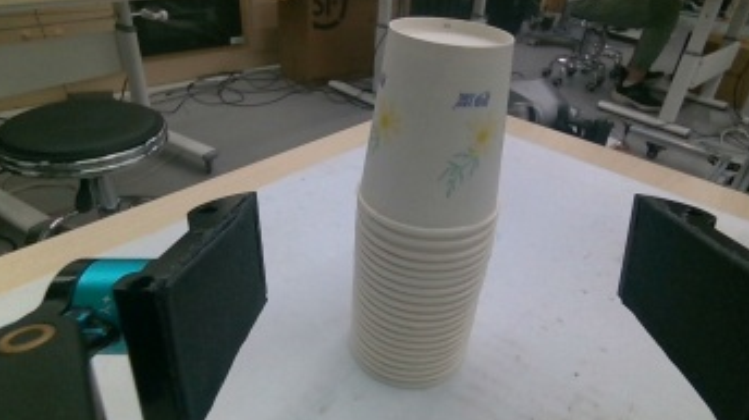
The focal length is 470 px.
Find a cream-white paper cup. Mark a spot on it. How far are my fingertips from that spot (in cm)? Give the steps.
Where the fingertips would meet: pixel (441, 246), depth: about 11.4 cm
Cream-white paper cup: pixel (430, 175), depth: about 20.0 cm
Ahead = object depth - fingertip depth = 20.0 - 11.4 = 8.6 cm
Right of the fingertips: about 0.3 cm
Down from the fingertips: about -2.4 cm
Total distance = sqrt(ahead^2 + right^2 + down^2) = sqrt(8.6^2 + 0.3^2 + (-2.4)^2) = 8.9 cm
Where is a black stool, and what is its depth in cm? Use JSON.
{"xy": [75, 138], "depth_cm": 93.3}
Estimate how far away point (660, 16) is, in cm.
260.9
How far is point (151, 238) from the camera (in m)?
0.358
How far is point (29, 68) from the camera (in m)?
1.471
